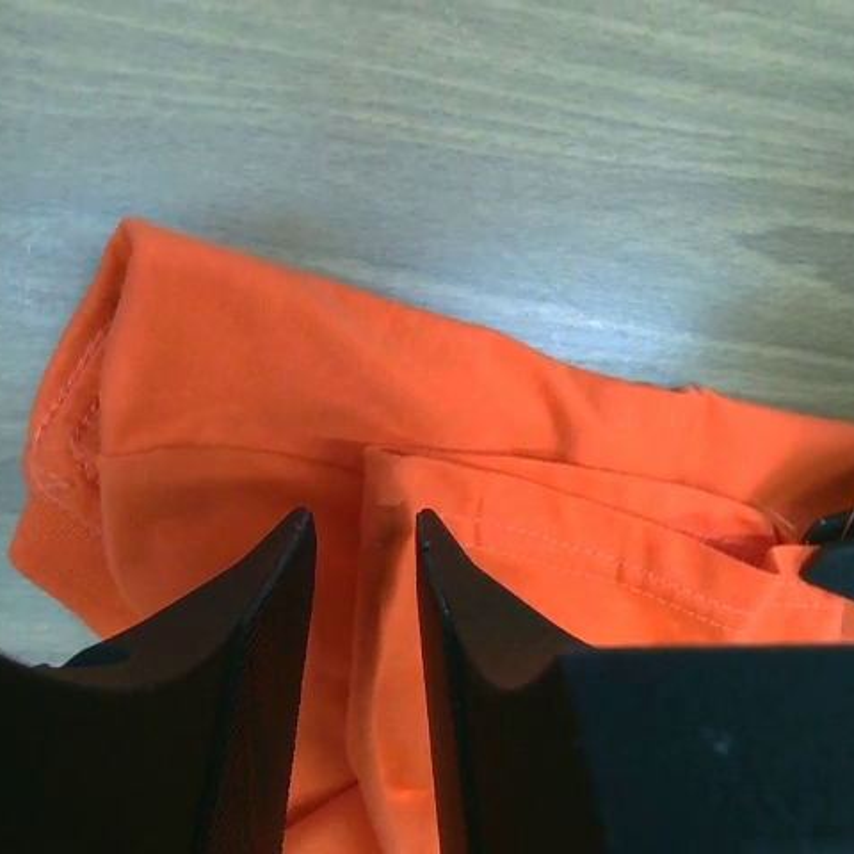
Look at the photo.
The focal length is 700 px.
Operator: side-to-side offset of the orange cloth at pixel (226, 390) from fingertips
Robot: It comes to 2.8 centimetres to the left.
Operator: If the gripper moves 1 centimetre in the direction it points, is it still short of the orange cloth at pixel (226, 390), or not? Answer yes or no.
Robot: yes
